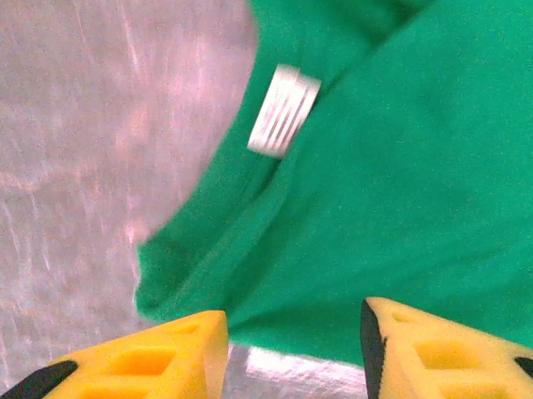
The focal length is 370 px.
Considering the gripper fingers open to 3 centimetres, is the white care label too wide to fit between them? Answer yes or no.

no

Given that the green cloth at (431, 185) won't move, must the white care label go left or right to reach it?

right

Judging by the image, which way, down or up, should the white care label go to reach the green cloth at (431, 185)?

down

